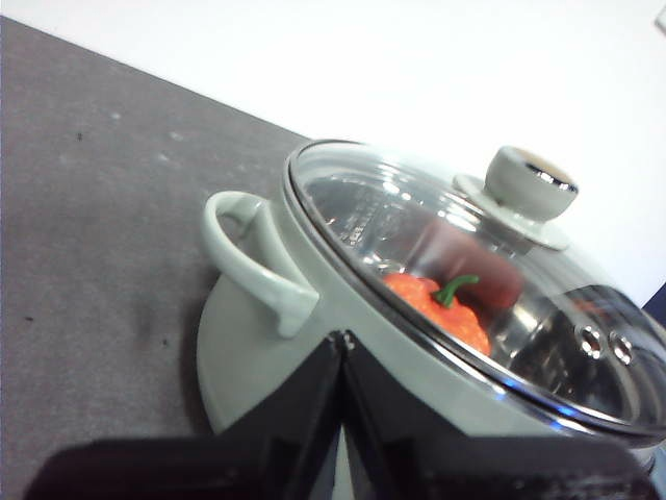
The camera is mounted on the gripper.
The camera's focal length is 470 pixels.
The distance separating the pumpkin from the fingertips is 15.3 cm.
